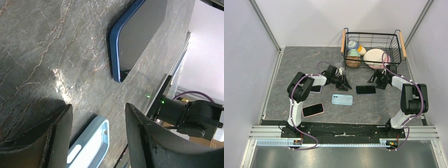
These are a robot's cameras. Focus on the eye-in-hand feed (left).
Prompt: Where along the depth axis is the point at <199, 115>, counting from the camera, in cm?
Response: 43.9 centimetres.

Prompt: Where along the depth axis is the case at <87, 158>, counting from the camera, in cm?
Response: 22.0 centimetres.

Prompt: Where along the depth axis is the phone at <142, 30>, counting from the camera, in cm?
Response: 21.0 centimetres.

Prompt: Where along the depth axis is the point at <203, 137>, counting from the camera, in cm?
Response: 44.2 centimetres.

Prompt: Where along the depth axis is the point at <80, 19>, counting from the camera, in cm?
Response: 12.5 centimetres.

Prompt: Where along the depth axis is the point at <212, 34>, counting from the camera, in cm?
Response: 62.3 centimetres.

